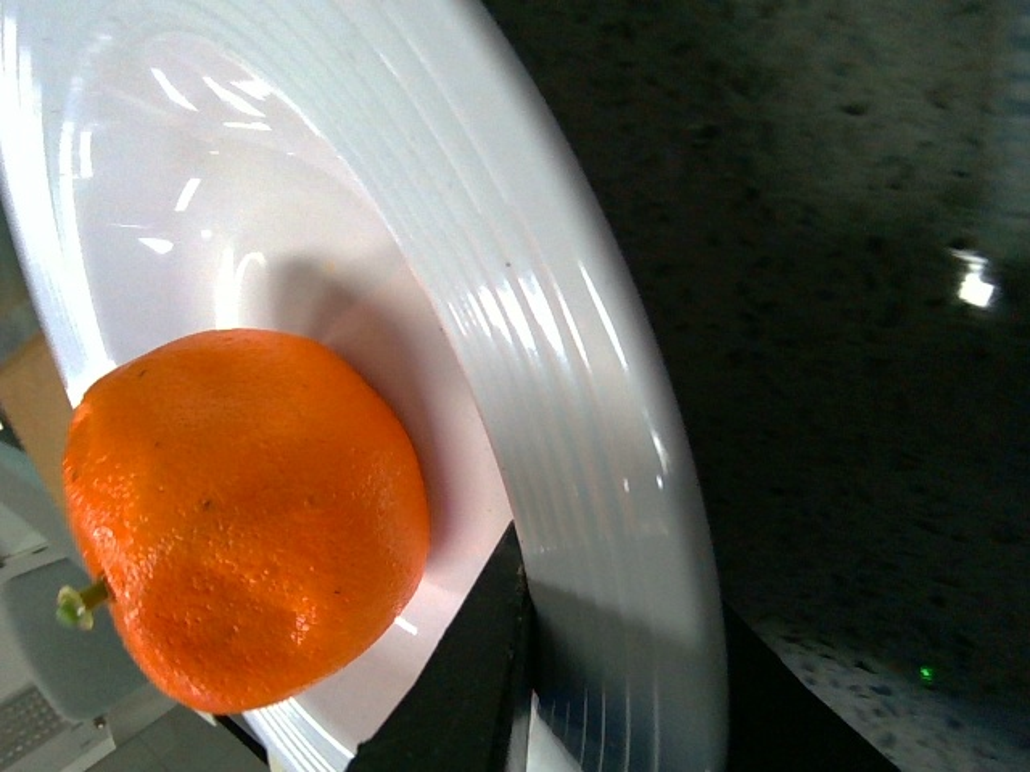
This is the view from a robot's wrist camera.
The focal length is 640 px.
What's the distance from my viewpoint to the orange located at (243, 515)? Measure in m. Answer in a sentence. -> The orange located at (243, 515) is at a depth of 0.105 meters.
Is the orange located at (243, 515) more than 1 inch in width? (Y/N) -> Y
